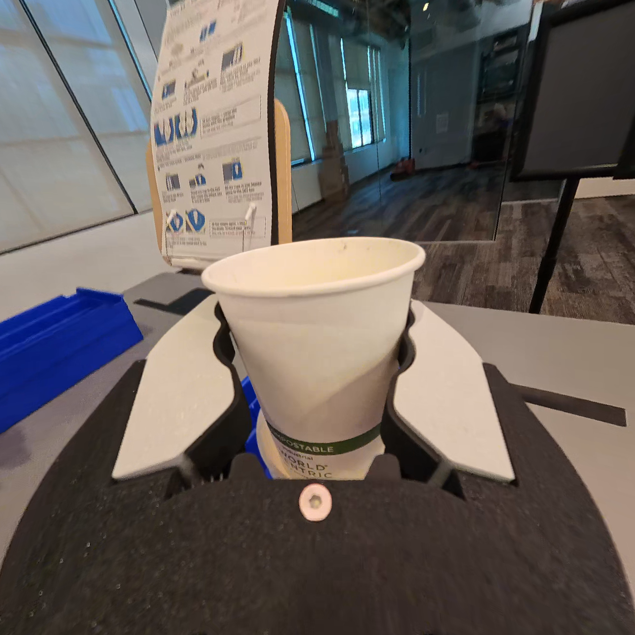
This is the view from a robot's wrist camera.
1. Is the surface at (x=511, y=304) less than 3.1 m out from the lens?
yep
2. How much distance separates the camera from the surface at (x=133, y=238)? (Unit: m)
2.79
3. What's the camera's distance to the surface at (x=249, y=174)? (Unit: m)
0.38
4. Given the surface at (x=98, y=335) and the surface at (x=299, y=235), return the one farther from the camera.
surface at (x=299, y=235)
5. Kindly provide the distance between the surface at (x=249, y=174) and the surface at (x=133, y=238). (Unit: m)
3.09
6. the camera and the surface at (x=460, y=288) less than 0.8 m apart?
nope
